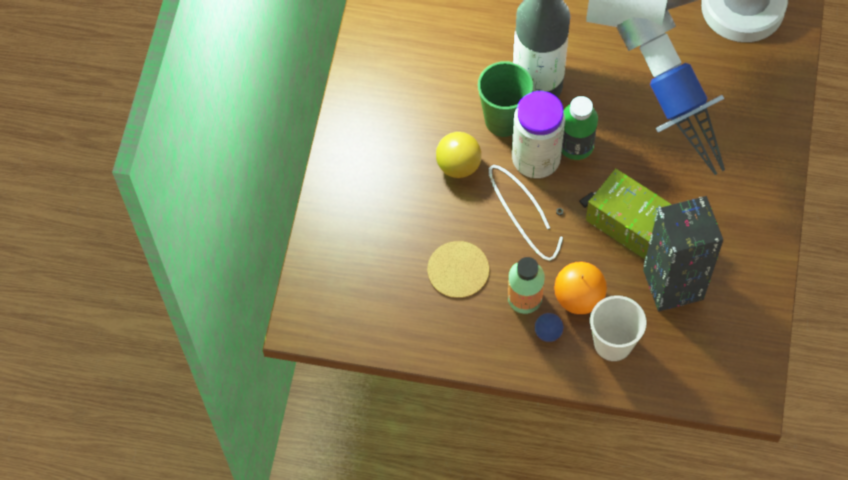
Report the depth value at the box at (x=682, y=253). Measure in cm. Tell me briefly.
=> The camera is 222 centimeters from the box at (x=682, y=253).
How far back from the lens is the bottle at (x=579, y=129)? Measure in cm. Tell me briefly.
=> Depth: 242 centimeters.
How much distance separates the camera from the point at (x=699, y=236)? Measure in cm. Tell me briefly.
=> Roughly 222 centimeters from the viewpoint.
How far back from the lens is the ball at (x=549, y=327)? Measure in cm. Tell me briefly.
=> That's 234 centimeters.
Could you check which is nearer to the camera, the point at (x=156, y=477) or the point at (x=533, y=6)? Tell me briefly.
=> The point at (x=533, y=6) is the nearer one.
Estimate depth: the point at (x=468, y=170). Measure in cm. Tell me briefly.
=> I'd say 245 centimeters.
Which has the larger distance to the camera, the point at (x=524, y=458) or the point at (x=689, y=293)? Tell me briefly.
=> The point at (x=524, y=458) sits farther back.
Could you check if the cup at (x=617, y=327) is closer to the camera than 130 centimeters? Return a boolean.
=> false
